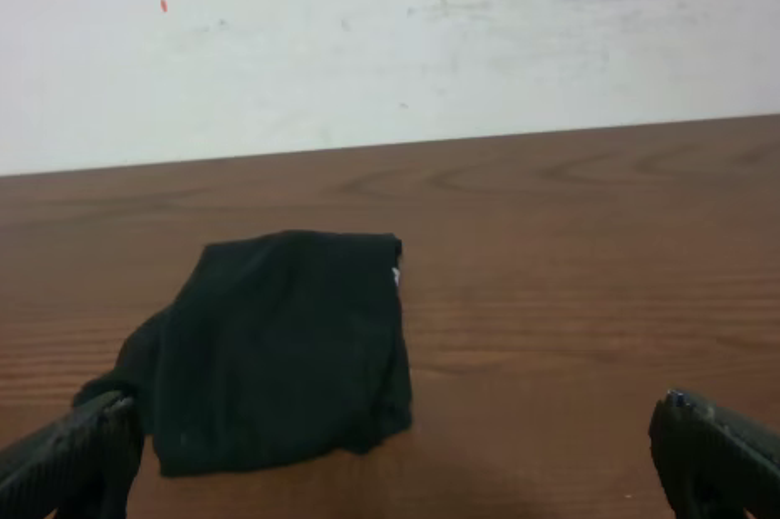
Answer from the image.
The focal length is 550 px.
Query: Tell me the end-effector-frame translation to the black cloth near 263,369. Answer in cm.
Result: Move the gripper 7.3 centimetres to the left, 12.6 centimetres down and 15.8 centimetres forward.
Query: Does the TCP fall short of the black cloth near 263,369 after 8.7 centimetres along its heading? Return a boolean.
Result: True
